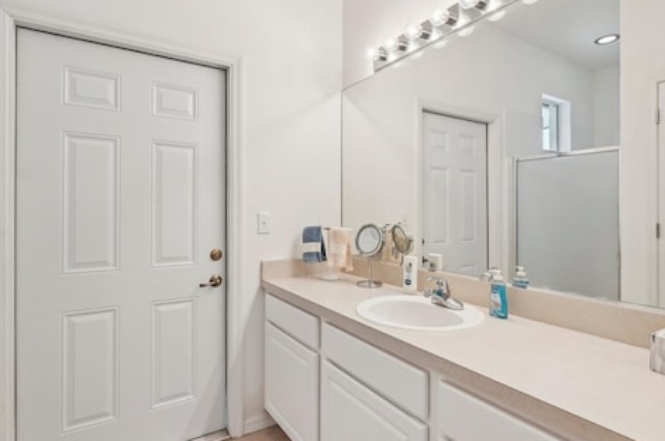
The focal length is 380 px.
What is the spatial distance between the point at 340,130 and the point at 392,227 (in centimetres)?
71

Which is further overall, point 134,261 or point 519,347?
point 134,261

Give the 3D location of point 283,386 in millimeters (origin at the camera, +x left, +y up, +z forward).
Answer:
(230, -782, 1830)

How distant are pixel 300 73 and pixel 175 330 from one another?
1.52 metres

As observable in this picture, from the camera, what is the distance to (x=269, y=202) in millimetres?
2060

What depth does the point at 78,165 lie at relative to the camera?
1638mm

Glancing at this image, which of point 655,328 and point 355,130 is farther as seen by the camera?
point 355,130

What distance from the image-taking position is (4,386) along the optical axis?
58.2 inches

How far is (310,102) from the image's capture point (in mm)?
2196

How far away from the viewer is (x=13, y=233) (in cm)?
151

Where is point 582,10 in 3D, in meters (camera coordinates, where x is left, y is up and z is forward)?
(-0.83, 0.70, 1.26)

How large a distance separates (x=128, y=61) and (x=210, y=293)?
3.84 ft

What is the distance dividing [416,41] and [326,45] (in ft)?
2.08

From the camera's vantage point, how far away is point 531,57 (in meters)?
1.43

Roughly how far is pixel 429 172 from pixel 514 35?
2.14 feet

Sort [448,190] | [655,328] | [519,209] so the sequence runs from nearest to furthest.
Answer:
[655,328]
[519,209]
[448,190]

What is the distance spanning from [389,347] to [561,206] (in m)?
0.78

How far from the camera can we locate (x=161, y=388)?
1855 millimetres

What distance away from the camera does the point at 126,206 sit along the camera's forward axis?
1742 millimetres

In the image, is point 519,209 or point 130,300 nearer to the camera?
point 519,209

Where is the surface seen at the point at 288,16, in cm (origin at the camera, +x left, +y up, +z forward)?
(25, 114, 211)

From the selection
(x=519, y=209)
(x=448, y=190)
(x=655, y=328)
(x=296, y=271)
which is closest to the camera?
(x=655, y=328)

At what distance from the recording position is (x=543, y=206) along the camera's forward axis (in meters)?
1.42
